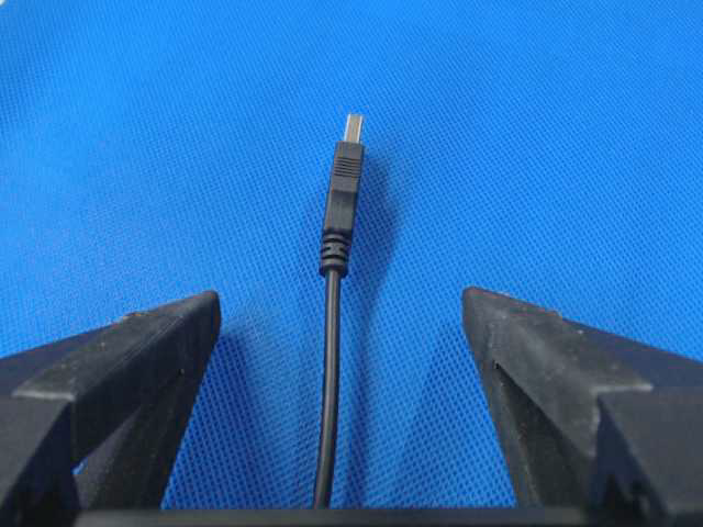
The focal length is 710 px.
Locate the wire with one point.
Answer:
[332, 361]

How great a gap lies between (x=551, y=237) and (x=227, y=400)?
8.2 centimetres

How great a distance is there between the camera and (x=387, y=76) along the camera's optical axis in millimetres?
197

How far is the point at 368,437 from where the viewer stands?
14.4cm

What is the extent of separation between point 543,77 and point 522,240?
0.175ft

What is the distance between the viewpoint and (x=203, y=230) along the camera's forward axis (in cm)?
17.5

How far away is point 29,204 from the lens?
18.6 centimetres

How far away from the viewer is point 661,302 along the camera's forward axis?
0.155m

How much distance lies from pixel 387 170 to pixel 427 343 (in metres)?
0.049

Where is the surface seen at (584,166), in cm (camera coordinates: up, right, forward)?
(2.6, 5.8, 17.5)

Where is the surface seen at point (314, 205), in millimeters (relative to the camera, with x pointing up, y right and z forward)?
(17, -8, 175)

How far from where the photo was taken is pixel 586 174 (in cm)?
17.4

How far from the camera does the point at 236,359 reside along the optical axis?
0.161 metres

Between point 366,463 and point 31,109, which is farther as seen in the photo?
point 31,109

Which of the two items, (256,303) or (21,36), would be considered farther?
(21,36)

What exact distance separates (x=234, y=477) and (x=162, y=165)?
86 millimetres

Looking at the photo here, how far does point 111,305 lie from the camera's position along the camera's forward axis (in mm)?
173
